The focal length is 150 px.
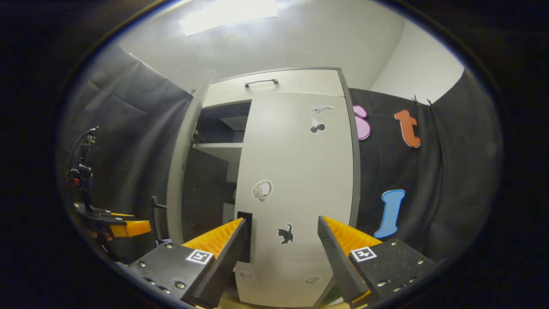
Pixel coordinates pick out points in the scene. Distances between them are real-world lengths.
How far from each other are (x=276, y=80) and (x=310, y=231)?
47.0 cm

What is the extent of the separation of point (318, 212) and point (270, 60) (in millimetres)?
2019

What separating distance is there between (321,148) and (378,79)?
6.963 feet

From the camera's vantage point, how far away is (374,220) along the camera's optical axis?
1.687 feet

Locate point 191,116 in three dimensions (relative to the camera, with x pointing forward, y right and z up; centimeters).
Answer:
(42.2, -28.2, 14.7)

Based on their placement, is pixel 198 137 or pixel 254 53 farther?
pixel 254 53

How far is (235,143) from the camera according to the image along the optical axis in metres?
0.440

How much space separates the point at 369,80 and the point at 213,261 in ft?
8.039

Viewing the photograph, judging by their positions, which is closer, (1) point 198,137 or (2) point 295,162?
(2) point 295,162

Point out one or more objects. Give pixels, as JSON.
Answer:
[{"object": "bright panel", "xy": [228, 14]}]

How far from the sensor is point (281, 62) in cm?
157.8

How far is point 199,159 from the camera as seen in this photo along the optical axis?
49.2 cm

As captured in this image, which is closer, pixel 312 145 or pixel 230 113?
pixel 312 145

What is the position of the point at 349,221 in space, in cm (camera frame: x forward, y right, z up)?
(24.2, 15.4, -15.6)

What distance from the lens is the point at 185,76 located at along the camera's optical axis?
1731mm

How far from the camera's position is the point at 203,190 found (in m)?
0.510

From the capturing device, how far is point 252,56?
58.33 inches

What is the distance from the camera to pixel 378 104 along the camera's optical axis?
64.1 centimetres
